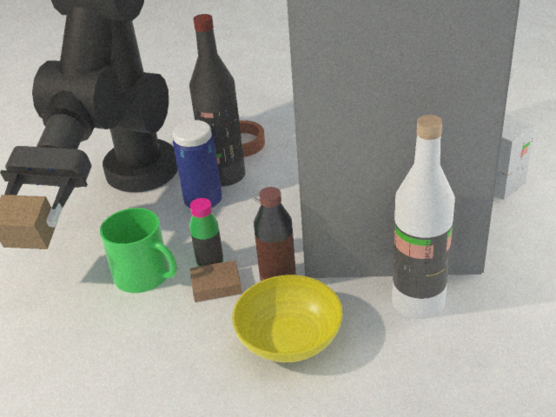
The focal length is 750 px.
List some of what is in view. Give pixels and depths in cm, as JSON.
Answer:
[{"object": "jar", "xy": [196, 162], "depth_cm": 121.1}, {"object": "mug", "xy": [139, 257], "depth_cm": 109.0}, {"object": "bottle", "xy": [423, 228], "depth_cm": 94.5}]

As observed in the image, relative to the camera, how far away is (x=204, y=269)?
1127 mm

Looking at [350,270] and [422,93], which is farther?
[350,270]

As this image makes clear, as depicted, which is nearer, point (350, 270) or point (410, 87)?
point (410, 87)

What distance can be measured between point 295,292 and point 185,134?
32.4cm

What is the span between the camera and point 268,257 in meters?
1.066

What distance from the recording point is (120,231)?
1152 millimetres

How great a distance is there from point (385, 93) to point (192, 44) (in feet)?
3.179

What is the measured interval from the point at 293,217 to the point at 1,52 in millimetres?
995

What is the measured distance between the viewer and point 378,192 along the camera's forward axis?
1.022 m

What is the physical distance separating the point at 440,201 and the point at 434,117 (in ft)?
0.353

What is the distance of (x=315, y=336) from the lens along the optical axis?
3.371ft

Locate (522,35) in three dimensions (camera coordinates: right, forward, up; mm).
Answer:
(571, 1724, 405)

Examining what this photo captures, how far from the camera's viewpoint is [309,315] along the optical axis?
1.057m

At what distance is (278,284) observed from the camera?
1070mm

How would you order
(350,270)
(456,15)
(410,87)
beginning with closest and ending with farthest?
1. (456,15)
2. (410,87)
3. (350,270)

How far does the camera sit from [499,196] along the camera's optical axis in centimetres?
124.5

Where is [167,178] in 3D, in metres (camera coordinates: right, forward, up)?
(-0.198, 1.342, 0.054)
